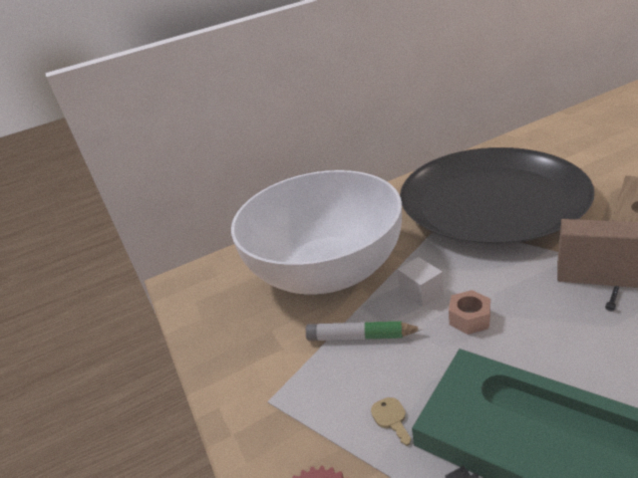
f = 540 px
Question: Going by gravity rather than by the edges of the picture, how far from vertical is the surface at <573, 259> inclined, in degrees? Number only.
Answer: 0

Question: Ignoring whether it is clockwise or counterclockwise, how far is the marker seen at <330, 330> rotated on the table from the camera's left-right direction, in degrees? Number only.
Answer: 7

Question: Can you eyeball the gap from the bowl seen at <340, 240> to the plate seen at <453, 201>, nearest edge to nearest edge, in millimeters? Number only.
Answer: 28

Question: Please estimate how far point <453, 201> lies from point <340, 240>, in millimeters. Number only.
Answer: 136

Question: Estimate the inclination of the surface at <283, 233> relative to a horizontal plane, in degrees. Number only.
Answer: 46

